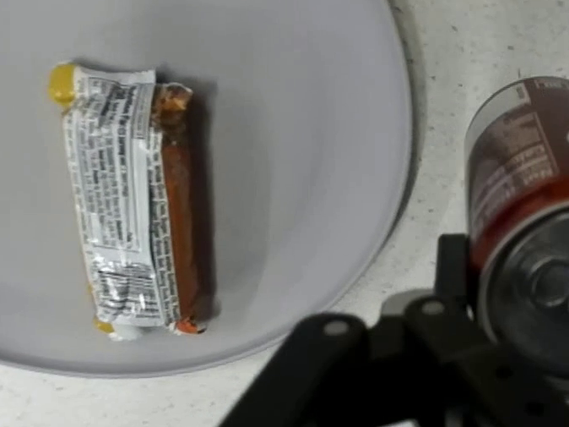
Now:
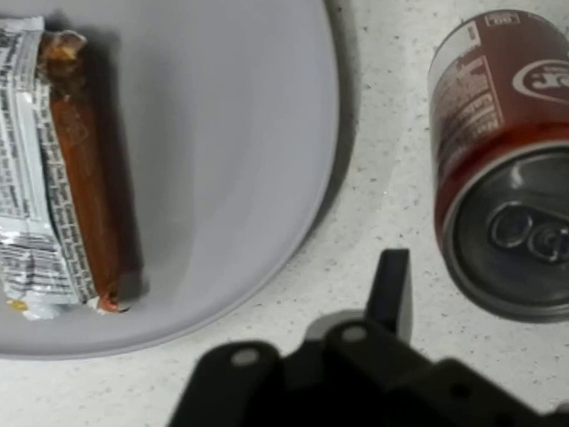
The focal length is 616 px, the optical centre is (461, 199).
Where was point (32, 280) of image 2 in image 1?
[124, 305]
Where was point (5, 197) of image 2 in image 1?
[111, 231]
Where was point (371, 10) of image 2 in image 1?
[440, 62]
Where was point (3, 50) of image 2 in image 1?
[120, 101]
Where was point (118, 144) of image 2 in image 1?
[205, 180]
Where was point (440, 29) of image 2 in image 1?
[498, 78]
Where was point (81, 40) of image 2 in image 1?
[188, 92]
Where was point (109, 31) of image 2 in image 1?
[207, 81]
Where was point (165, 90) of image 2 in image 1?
[252, 132]
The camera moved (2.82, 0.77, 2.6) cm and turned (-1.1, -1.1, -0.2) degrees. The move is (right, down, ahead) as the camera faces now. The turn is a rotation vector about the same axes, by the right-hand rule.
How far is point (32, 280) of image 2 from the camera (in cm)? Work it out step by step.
Match in image 1: (124, 305)
Lens distortion: small
With the camera's turn undone = (124, 305) rotated by (1.1, 1.1, 0.2) degrees = (140, 291)
Shift in x = 140 - 32 = 108 px
Pixels from centre = 140 - 461 = -321 px
Depth = (focal length × move right - pixels from centre × move ahead) / shift = (616 × 2.82 - (-321) × 2.6) / 108 = (1737.12 - (-834.6)) / 108 = 2571.72 / 108 = 23.8 cm
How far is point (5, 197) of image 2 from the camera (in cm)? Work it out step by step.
Match in image 1: (111, 231)
Lens distortion: small
With the camera's turn undone = (111, 231) rotated by (1.1, 1.1, 0.2) degrees = (127, 218)
Shift in x = 127 - 5 = 122 px
Pixels from centre = 127 - 461 = -334 px
Depth = (focal length × move right - pixels from centre × move ahead) / shift = (616 × 2.82 - (-334) × 2.6) / 122 = (1737.12 - (-868.4)) / 122 = 2605.52 / 122 = 21.4 cm
